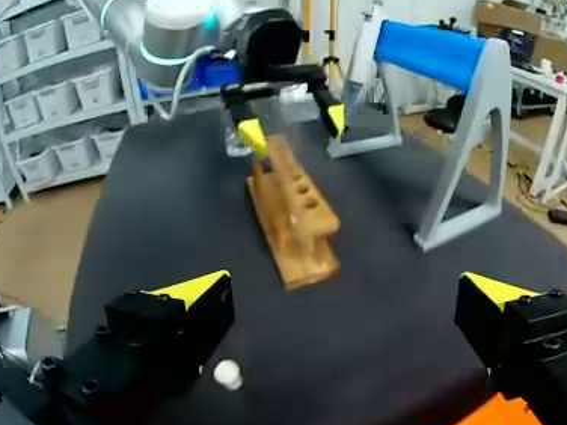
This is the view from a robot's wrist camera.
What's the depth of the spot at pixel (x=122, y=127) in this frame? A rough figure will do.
About 2.04 meters.
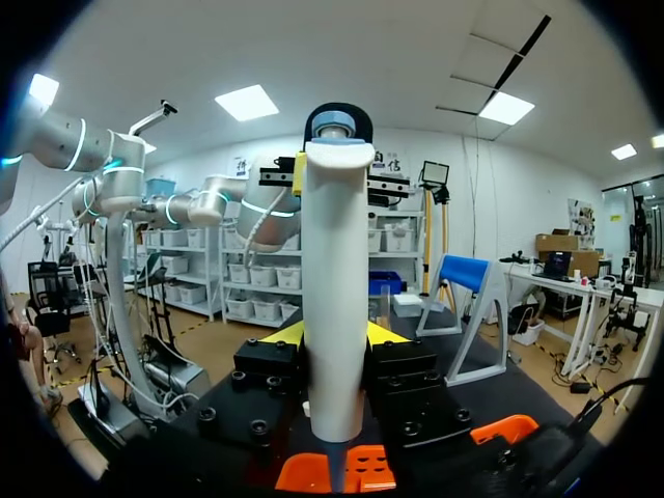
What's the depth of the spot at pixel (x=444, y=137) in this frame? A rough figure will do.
About 2.57 meters.
